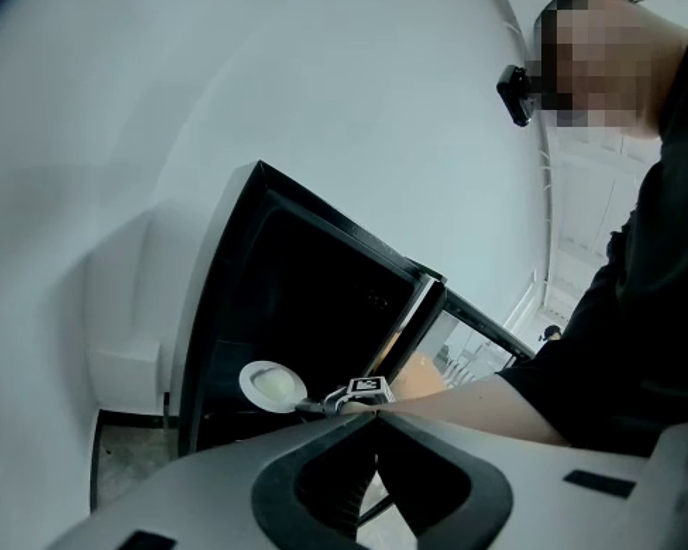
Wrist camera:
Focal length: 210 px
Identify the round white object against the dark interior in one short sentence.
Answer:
It is a white plate or shallow dish with something pale on it.
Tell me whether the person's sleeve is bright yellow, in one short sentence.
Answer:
No, the person's sleeve is black.
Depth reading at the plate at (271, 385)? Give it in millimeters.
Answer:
Relative to the camera, the plate at (271, 385) sits at a depth of 412 mm.
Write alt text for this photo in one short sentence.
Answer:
A person in dark clothing reaches toward an open black appliance with a white dish inside, seen from a tilted camera.
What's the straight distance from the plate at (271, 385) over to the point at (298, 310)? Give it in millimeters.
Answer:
The point at (298, 310) lies at a distance from the plate at (271, 385) of about 219 mm.
